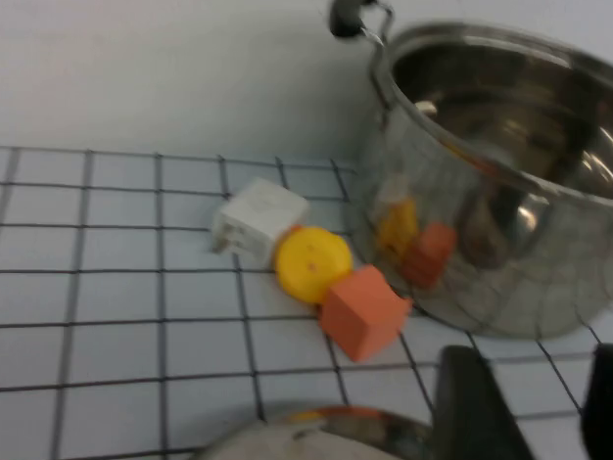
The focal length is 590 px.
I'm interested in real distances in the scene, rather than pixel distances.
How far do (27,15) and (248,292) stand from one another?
236mm

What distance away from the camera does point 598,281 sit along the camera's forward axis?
0.348m

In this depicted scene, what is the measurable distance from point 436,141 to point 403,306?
9.7 centimetres

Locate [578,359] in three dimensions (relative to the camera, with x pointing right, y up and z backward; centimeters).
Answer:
(17.8, -8.5, -39.1)

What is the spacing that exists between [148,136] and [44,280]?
0.169 metres

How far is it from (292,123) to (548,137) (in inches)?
8.26

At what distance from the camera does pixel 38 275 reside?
34.7cm

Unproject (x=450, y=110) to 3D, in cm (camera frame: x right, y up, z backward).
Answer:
(11.4, 9.5, -47.3)

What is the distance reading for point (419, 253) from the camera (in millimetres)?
374

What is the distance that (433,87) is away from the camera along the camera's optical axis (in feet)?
1.497

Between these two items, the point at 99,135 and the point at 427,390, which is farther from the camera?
the point at 99,135

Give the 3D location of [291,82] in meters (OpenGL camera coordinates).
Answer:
(-0.012, 0.118, -0.478)

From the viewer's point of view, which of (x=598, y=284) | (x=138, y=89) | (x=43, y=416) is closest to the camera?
(x=43, y=416)

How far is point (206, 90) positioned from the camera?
46.3 centimetres

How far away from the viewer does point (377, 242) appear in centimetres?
40.5

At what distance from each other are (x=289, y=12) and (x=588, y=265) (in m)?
0.268

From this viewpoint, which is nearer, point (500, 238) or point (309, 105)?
point (500, 238)

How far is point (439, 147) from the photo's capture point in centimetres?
33.7

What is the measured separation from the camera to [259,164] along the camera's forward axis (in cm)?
50.1

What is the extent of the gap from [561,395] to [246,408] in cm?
19.5

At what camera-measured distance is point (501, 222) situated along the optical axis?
1.081 feet

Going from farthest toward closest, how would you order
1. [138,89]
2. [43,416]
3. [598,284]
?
1. [138,89]
2. [598,284]
3. [43,416]

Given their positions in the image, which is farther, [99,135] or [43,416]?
[99,135]
